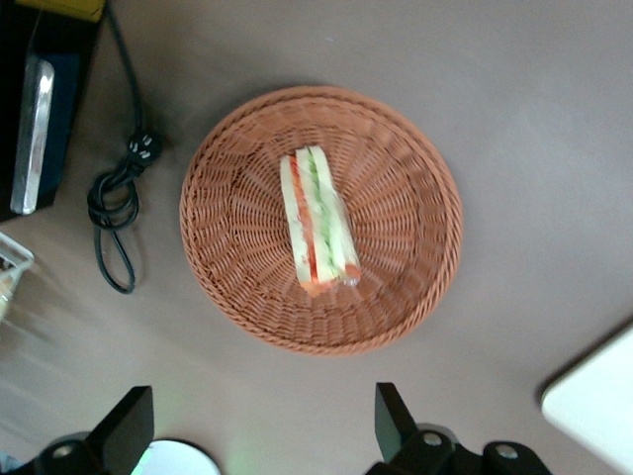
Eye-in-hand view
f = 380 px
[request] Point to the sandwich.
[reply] (318, 233)
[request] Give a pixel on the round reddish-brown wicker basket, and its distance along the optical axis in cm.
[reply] (396, 198), 41 cm
